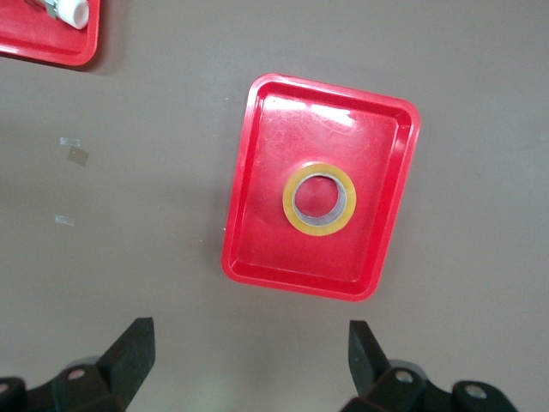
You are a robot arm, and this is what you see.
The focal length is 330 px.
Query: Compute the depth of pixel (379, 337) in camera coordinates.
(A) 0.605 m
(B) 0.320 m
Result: A
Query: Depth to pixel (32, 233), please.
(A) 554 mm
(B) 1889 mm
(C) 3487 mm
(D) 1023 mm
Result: A
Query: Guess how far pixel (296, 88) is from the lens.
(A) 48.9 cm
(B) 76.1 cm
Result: A
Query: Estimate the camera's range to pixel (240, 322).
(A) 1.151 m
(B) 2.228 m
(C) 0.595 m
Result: C
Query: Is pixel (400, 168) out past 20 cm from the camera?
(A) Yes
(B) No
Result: A
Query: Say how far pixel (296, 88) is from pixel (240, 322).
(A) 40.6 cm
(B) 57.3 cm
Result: A
